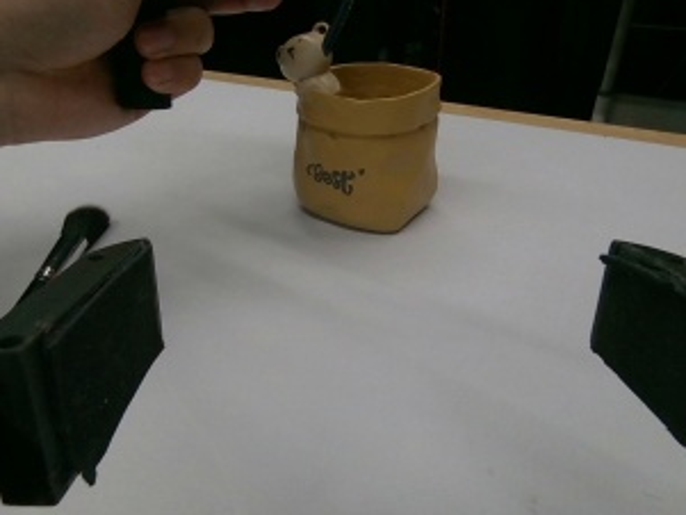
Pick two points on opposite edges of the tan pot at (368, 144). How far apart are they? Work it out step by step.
Physical size ≈ 9.8 cm
Edges: (350, 227), (359, 65)
Size in the image = √((359 - 350)² + (227 - 65)²) = 162 px
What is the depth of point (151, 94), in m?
0.22
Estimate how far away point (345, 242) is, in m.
0.28
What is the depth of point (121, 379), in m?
0.08
